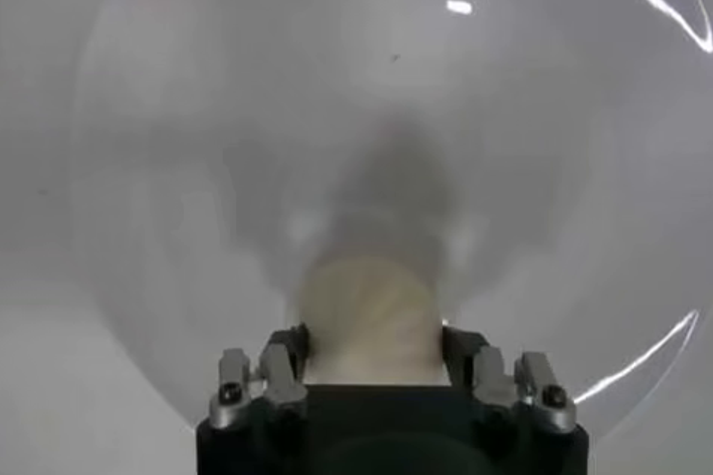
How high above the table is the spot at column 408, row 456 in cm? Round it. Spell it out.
fourteen centimetres

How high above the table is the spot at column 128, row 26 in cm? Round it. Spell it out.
two centimetres

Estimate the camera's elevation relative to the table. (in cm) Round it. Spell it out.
twenty-five centimetres

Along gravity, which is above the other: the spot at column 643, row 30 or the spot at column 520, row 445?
the spot at column 520, row 445

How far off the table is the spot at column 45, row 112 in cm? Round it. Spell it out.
zero centimetres

